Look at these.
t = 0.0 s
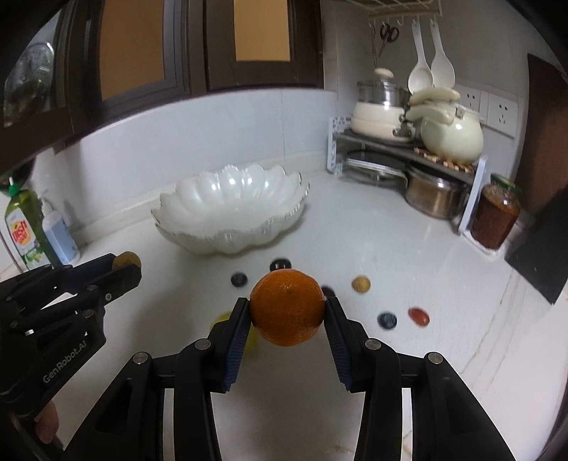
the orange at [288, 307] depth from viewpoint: 4.2 in
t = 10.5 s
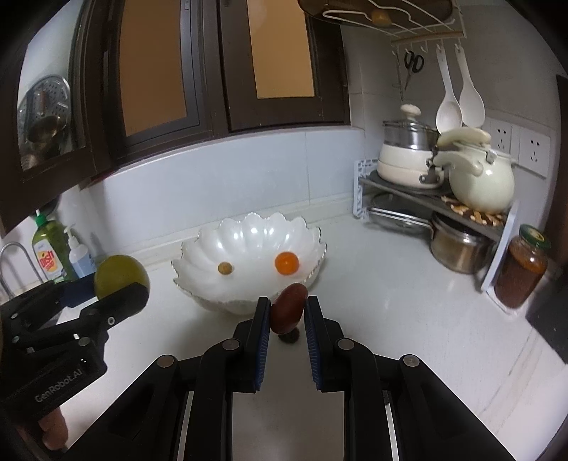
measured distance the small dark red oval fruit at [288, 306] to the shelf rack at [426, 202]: 15.3 in
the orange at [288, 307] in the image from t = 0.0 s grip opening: 1.6 in
